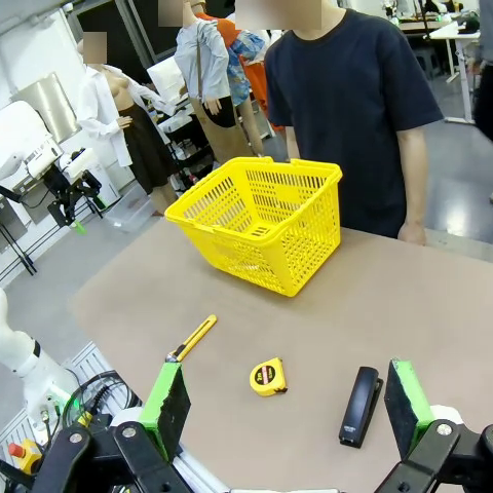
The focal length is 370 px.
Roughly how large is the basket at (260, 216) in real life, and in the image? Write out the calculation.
Physical span ~ 35.8 cm
Opposite edges: (174, 222), (339, 230)
Span in pixels = sqrt((339 - 174)**2 + (230 - 222)**2) = 165 px
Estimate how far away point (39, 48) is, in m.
3.020
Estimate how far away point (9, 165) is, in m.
0.636
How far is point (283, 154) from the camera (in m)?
3.533
